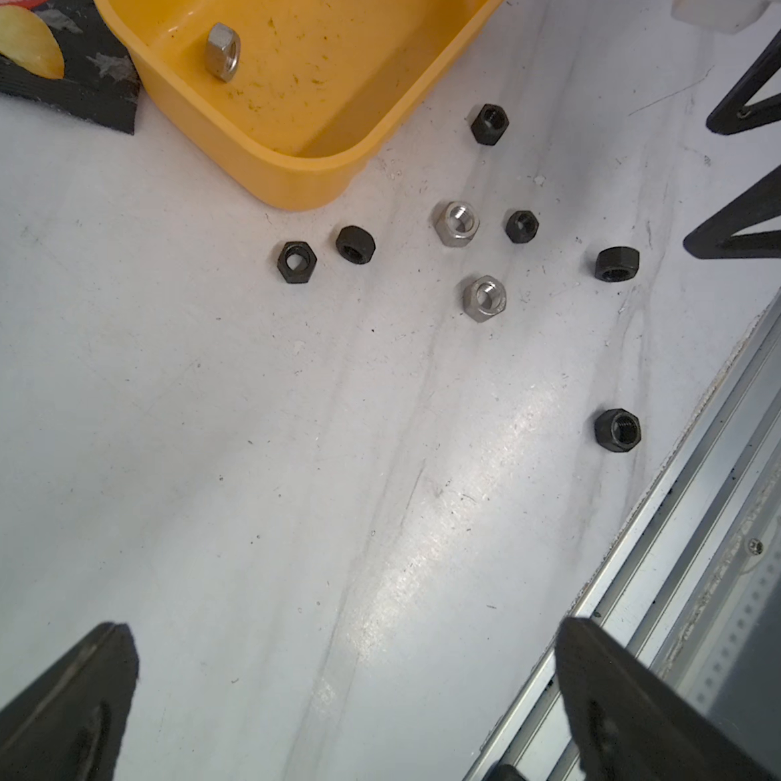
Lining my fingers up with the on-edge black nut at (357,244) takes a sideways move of 18 millimeters to the right.
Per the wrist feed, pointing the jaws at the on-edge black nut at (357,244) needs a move up.
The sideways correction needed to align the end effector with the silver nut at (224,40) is 58 millimeters to the left.
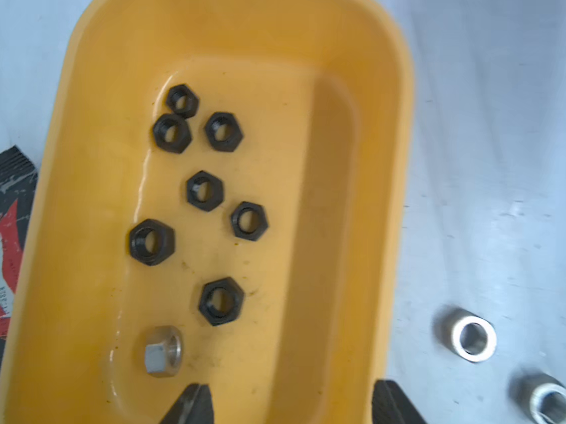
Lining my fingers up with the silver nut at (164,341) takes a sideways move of 64 millimeters to the left.
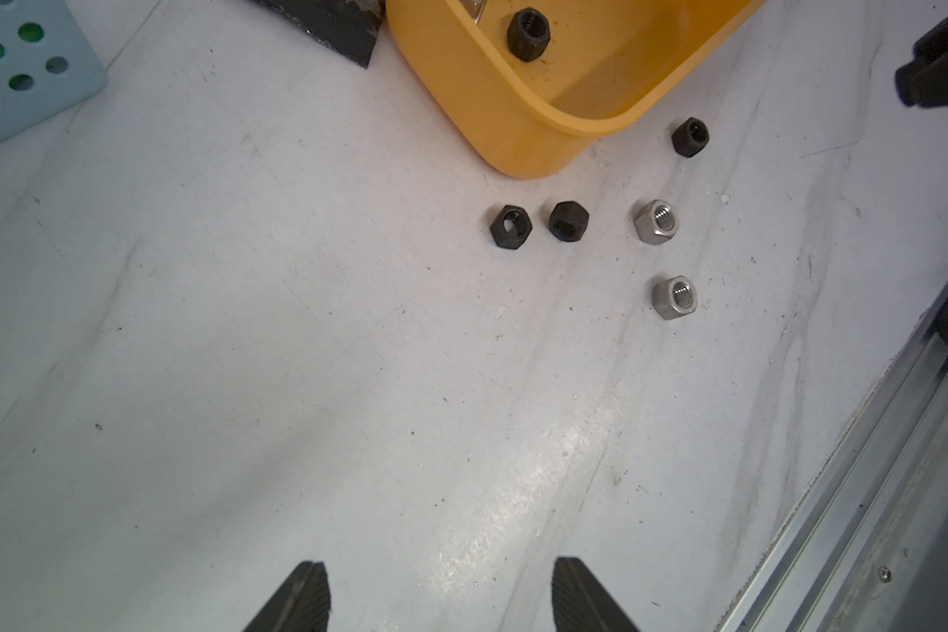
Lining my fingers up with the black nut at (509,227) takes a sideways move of 51 millimeters to the right.
